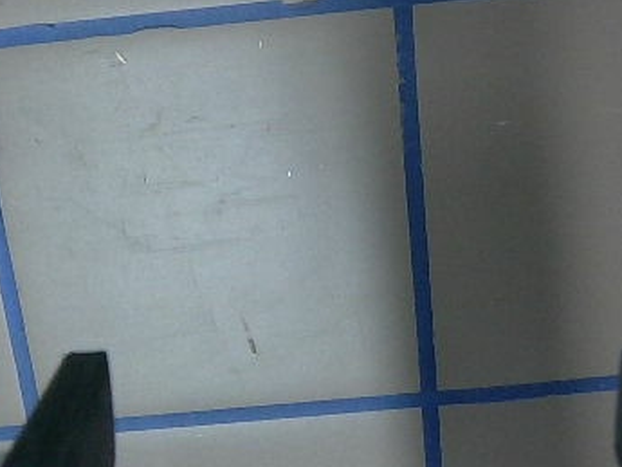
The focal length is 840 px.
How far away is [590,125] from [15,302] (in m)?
0.34

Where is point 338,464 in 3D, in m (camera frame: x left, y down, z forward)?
(-0.017, 0.142, 0.535)

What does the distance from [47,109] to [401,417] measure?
0.28 meters

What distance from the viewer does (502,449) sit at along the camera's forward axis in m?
0.53

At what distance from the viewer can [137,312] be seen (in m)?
0.50

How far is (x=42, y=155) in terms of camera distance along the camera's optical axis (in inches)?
18.52

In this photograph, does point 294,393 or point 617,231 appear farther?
point 294,393

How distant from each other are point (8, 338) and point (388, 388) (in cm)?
22.9

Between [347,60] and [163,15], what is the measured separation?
0.334ft

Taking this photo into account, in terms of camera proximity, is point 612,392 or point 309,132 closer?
point 309,132

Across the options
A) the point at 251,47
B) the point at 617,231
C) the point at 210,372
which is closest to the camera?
the point at 251,47

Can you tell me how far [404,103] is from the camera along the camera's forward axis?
18.06 inches

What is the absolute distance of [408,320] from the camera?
502 millimetres

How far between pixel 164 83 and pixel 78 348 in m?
0.17

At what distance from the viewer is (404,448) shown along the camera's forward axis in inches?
20.87

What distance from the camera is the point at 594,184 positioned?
47.3cm

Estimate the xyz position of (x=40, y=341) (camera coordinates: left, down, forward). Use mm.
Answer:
(161, 64, 509)

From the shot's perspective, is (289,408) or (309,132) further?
(289,408)

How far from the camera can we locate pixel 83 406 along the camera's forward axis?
0.13 metres

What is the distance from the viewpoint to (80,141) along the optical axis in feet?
1.53

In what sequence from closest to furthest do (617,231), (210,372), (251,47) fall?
1. (251,47)
2. (617,231)
3. (210,372)

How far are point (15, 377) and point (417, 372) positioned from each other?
0.794ft

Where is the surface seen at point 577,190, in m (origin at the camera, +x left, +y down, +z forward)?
(-0.150, -0.024, 0.474)
